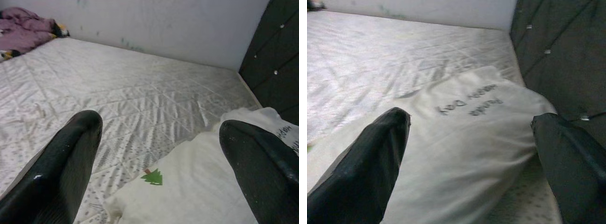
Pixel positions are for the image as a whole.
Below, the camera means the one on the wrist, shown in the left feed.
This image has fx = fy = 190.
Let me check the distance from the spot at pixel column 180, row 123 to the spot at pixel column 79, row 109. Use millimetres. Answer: 385 mm.
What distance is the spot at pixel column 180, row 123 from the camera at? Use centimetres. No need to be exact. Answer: 73 cm.
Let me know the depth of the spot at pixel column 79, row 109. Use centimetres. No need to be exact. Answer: 70 cm.
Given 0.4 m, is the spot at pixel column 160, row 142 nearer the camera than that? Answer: No.
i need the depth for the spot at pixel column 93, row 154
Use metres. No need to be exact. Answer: 0.09 m.
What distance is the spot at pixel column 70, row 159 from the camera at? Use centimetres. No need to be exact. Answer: 6 cm.
